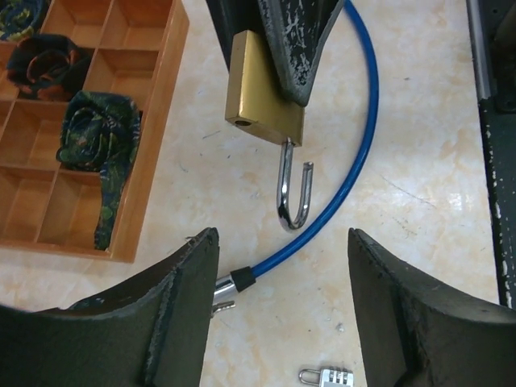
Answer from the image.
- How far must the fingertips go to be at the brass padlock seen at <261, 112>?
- 2.2 in
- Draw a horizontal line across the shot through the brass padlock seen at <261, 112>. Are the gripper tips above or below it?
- below
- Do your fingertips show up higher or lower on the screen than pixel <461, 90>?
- lower
